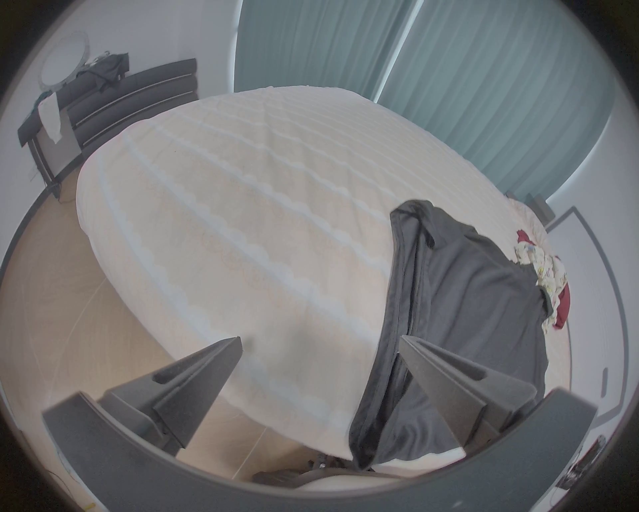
Point (226, 204) is at a depth of 0.179 m.
Measured from the camera, point (171, 262) is 0.132 m away.
The distance between the lens and point (406, 117) is 1.062 m.
Out of point (341, 295) and point (330, 391), closest to the camera is point (330, 391).
The distance from the camera to point (384, 328) comes out to 0.150 m.
